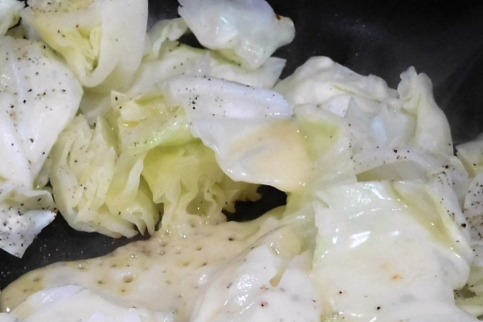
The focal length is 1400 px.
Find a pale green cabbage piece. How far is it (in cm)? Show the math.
Pixel: (236, 26)
Edges: (177, 0), (287, 43)
Size in the image = √((287 − 177)² + (43 − 0)²) = 118 px
Actual size ≈ 3.8 cm
Depth = focal length × actual size / size in the image = 1400 × 3.8 / 118 = 45.1 cm
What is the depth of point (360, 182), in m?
0.40
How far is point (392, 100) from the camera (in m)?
0.44
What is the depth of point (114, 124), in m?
0.44
